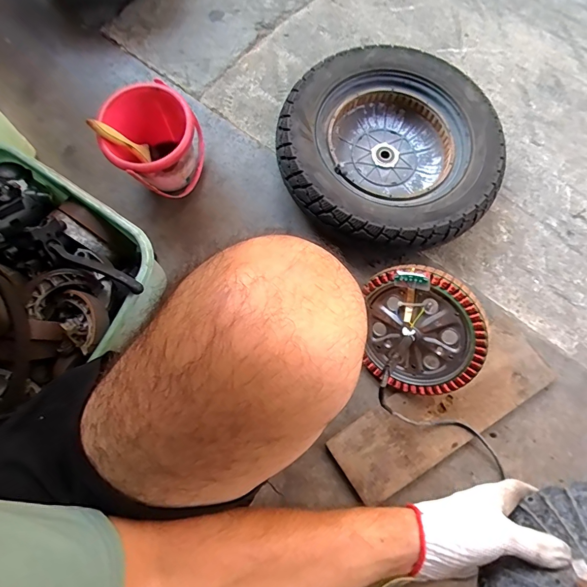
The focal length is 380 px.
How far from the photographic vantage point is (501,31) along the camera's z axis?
3.120ft

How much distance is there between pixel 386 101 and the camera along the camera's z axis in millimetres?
725

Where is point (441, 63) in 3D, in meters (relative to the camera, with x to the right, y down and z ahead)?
(0.274, -0.425, 0.699)

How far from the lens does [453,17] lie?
0.942m

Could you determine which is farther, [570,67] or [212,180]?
[570,67]

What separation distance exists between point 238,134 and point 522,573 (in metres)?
0.756

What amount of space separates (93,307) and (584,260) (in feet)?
2.841

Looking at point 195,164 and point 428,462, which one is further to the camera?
point 195,164

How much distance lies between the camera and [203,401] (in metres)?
0.185

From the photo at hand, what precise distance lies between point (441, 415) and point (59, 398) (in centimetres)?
55.1

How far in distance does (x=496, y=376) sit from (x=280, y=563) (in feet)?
1.592

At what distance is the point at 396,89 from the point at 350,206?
0.281 m

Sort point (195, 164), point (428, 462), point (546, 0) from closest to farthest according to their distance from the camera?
point (428, 462), point (195, 164), point (546, 0)

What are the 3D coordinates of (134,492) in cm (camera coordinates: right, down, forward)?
(-10.1, 12.7, 24.2)

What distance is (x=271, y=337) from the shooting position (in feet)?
0.575

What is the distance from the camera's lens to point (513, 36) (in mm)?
950

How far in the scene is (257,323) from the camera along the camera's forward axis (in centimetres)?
17.6

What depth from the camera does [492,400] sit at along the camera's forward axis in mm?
623

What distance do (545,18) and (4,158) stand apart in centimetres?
132.1

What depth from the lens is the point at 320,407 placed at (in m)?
0.186

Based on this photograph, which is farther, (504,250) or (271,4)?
(271,4)

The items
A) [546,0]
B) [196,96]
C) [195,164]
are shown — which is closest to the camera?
[195,164]

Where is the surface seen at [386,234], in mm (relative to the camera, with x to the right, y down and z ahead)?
(146, -94, 597)
